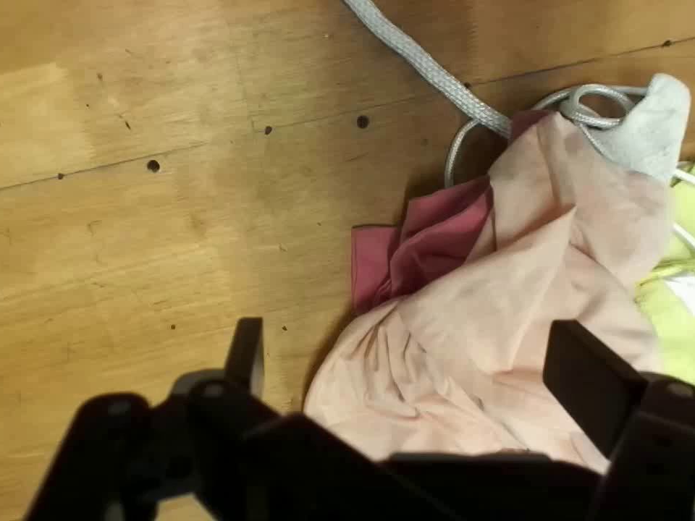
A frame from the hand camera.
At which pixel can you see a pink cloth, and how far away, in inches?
(478, 340), 13.8 inches
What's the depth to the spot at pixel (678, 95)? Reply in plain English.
I'd say 14.4 inches.
